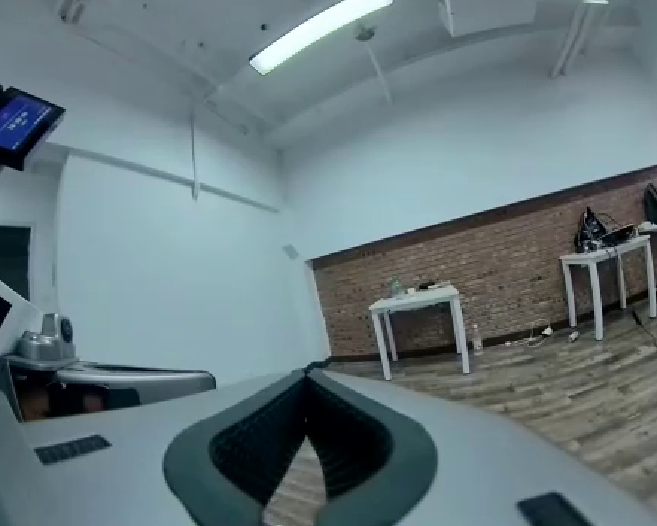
Query: How far would I have to move to get from the point at <195, 73> to the point at <264, 279> in a straight line, in feet? Roughly is fine. Use a full sentence.
Result: The estimated distance from the point at <264, 279> to the point at <195, 73> is 8 ft.
Query: What's the camera depth reading for the point at <341, 69>, in feet? Roughly is fine. Use a full sentence.
Result: The estimated depth of the point at <341, 69> from the camera is 7 ft.
Query: Are the camera and the point at <140, 294> more than 9 ft apart?
Result: No
Query: Camera-to-point at <504, 276> range, in feet? Roughly is fine. Use a full sentence.
Result: The point at <504, 276> lies at roughly 7 ft from the camera.
Query: depth check: the point at <195, 73> beyond the point at <303, 115>?
Result: No
Query: What's the spatial distance between the point at <140, 294> and the point at <200, 131>, in feet? Roughly is fine. Use a full sentence.
Result: The distance separating the point at <140, 294> and the point at <200, 131> is roughly 5 ft.
Query: depth of the point at <264, 279>
Report lengths in feet. Roughly is fine. Use a full sentence.
Result: The point at <264, 279> lies at roughly 8 ft from the camera.
